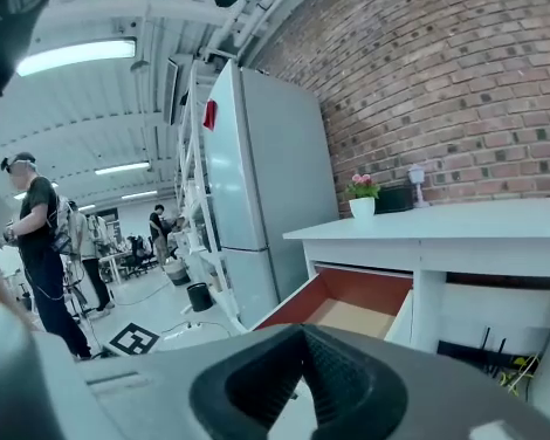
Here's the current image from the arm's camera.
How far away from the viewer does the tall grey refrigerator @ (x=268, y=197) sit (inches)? The tall grey refrigerator @ (x=268, y=197) is at a depth of 28.9 inches.
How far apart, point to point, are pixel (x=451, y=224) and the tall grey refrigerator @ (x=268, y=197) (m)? The distance from pixel (x=451, y=224) to the tall grey refrigerator @ (x=268, y=197) is 0.615 metres.
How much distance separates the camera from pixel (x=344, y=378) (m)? The camera sees pixel (x=344, y=378) at a depth of 0.058 metres.
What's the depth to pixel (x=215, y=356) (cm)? The estimated depth of pixel (x=215, y=356) from the camera is 6.6 centimetres.
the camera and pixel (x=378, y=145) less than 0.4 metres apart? No
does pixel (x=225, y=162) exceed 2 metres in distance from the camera No
